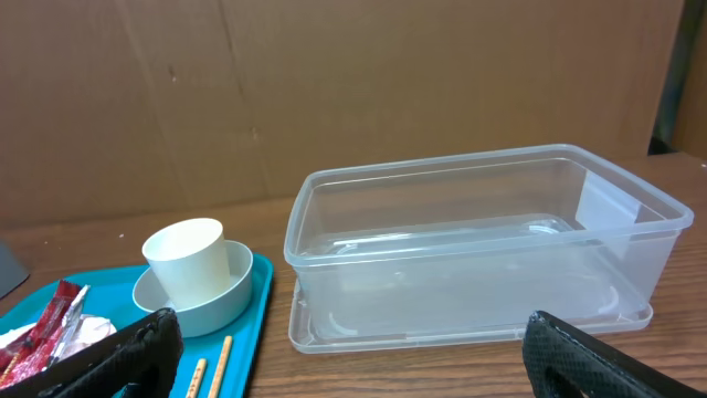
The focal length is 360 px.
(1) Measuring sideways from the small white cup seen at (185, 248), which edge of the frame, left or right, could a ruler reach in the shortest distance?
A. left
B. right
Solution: A. left
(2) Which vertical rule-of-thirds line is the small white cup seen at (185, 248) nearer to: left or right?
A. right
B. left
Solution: B. left
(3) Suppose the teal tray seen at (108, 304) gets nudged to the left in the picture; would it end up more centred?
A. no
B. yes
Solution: A. no
